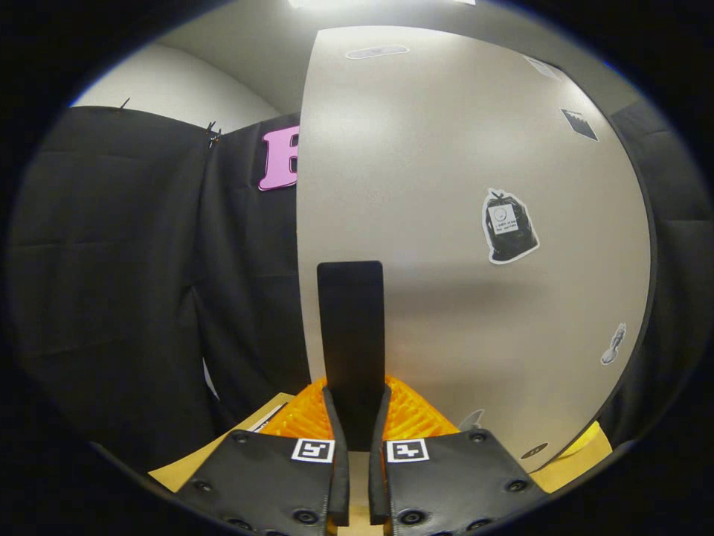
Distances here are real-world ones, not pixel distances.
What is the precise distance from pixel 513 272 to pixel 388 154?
118mm

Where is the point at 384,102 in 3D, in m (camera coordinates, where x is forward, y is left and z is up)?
(0.138, -0.021, 0.143)

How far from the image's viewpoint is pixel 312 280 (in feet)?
0.491

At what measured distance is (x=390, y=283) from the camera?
141mm

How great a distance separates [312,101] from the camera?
0.150 meters

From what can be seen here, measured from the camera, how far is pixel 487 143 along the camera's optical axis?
12.7 cm

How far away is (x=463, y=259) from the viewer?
0.134 metres

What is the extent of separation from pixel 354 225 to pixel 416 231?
0.038 meters

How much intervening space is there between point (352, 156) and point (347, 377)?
6.02 inches

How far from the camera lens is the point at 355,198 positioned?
144 mm

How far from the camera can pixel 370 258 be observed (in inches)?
5.62

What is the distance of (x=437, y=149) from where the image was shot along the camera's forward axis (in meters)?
0.134

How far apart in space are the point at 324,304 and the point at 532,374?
165 millimetres

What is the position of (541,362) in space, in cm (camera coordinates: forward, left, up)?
(12.4, -13.8, -7.9)

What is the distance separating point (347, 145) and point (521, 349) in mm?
201

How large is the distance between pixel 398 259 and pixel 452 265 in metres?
0.034

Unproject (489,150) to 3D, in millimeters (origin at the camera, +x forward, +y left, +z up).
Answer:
(127, -91, 94)

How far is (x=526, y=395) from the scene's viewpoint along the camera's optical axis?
0.414 feet
